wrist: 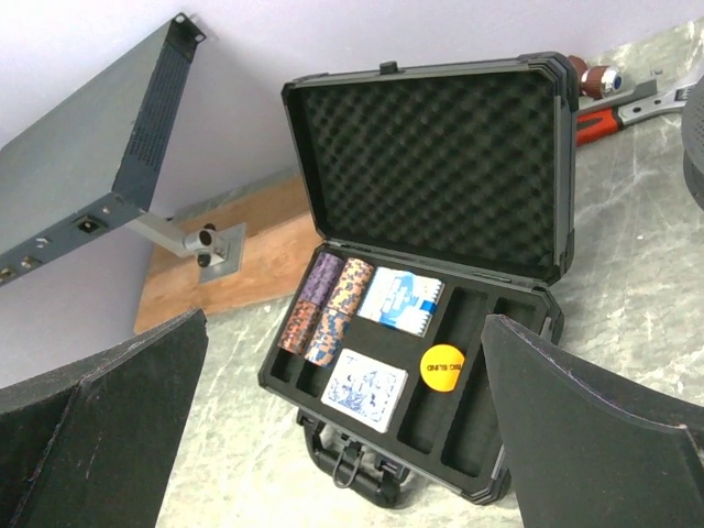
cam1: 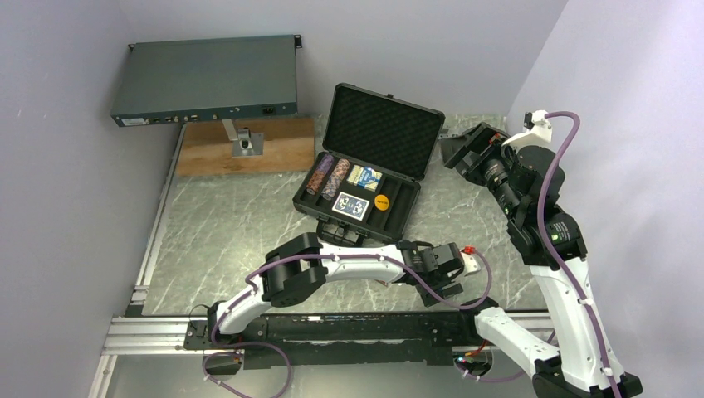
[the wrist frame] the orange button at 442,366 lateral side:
Right
